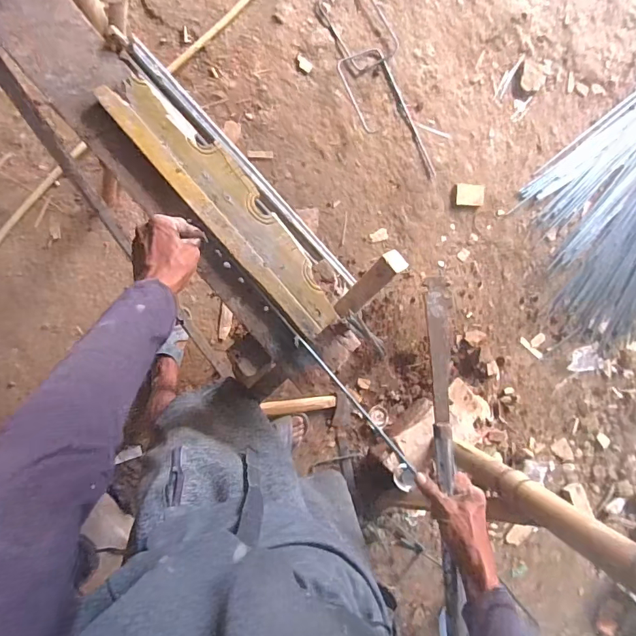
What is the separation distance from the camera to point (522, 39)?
151.9 cm

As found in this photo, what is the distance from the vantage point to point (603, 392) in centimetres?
162.2

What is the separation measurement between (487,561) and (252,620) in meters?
0.40

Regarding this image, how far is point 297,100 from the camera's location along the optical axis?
1431mm

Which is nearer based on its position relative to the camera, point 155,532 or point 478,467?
point 155,532

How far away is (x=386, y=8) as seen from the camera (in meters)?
1.43

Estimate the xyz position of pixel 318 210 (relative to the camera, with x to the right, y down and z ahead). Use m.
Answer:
(0.003, -0.352, 1.417)

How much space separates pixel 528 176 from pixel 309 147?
79.2cm

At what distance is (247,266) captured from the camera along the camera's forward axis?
2.025 ft

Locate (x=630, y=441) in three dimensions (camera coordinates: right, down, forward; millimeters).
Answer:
(1209, 479, 1672)

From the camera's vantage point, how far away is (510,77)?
1.51 metres

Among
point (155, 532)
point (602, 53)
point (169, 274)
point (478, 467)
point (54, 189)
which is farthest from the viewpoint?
point (602, 53)

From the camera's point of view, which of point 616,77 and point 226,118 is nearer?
point 226,118

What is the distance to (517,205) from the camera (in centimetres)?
153.0

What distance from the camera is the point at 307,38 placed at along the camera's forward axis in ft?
4.65

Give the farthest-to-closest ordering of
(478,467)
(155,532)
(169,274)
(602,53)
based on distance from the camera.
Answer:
(602,53), (478,467), (169,274), (155,532)

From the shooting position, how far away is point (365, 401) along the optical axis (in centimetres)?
145.7

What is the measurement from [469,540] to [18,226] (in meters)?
1.51

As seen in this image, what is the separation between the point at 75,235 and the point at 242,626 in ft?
4.57

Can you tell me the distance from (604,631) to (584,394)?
3.024 ft

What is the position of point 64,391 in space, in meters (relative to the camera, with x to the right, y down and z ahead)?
(-0.194, 0.056, 0.331)

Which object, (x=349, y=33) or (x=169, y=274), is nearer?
(x=169, y=274)

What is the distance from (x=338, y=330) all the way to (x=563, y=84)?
1.53m
